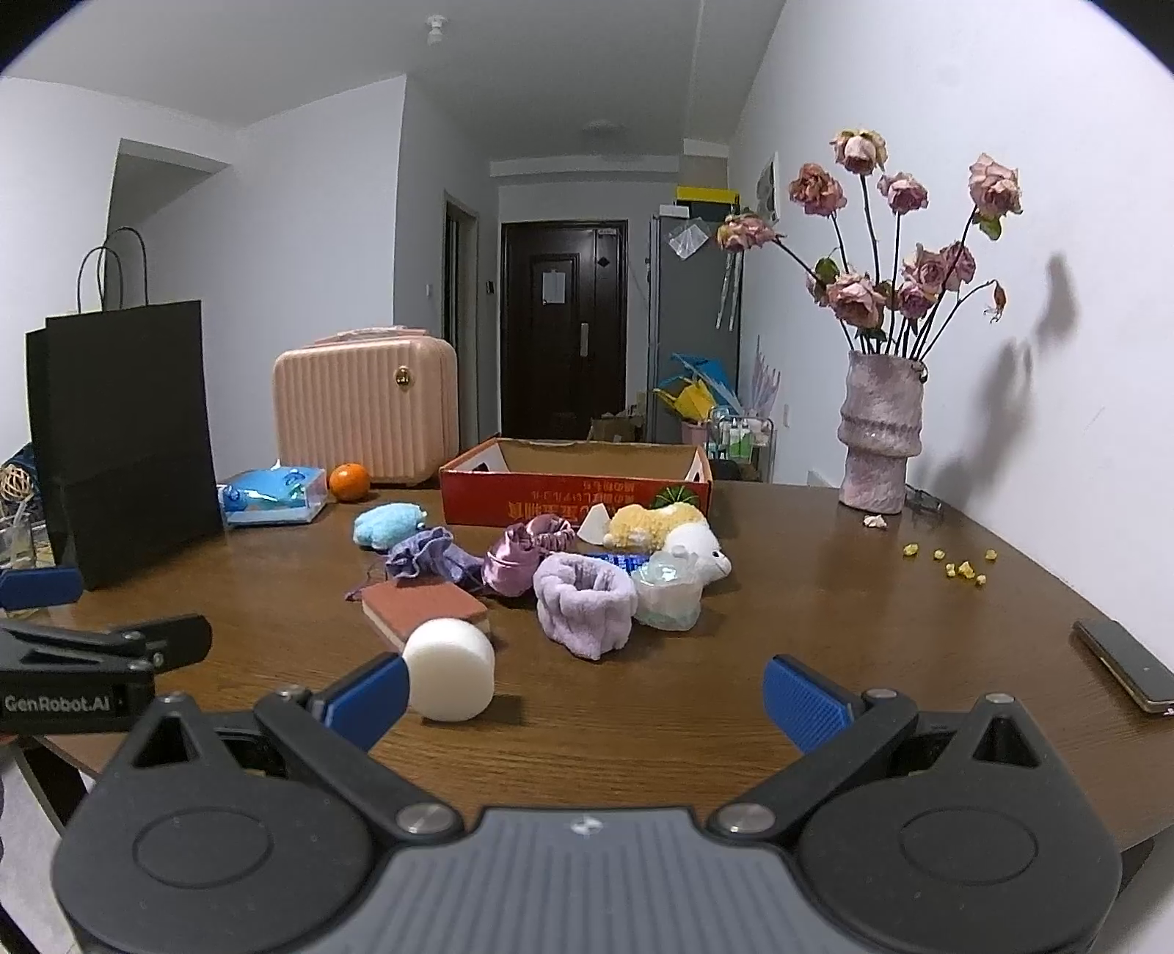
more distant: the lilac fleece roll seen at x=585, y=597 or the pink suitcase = The pink suitcase
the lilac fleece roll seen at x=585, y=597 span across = 7.3 cm
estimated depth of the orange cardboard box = 65.0 cm
